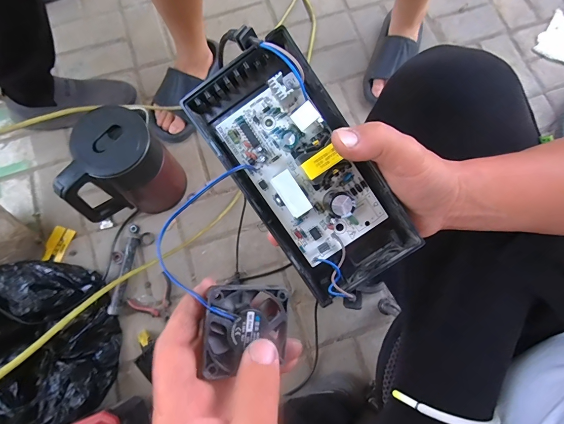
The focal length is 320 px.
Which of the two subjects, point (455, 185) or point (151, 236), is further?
point (151, 236)

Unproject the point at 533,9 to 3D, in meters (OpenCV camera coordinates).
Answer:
(0.673, -0.540, 0.852)

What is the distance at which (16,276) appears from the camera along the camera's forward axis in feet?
1.98

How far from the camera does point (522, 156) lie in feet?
0.81

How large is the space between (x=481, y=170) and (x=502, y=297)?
0.465 ft

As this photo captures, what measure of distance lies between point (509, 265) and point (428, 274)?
72mm

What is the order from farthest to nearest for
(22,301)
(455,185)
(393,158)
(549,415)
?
(22,301), (549,415), (455,185), (393,158)

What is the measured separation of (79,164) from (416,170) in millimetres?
524

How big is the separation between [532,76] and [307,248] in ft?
3.14

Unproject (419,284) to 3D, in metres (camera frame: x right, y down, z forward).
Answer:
(0.149, 0.079, 0.344)

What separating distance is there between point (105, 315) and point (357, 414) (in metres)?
0.53

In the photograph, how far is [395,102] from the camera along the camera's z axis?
1.174 feet

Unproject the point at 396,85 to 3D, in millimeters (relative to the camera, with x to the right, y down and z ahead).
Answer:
(123, -136, 343)

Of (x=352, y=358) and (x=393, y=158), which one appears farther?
(x=352, y=358)

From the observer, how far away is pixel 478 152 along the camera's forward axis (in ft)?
1.14

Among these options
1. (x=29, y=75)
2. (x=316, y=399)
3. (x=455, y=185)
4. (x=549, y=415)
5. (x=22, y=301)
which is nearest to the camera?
(x=455, y=185)

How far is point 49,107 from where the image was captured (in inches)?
28.11

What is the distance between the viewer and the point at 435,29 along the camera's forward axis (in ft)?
2.82

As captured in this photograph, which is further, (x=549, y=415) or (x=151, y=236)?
(x=151, y=236)

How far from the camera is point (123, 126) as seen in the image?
538 mm

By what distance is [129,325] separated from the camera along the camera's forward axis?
0.68 m

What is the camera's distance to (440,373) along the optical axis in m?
0.33

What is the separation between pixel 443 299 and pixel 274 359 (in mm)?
232
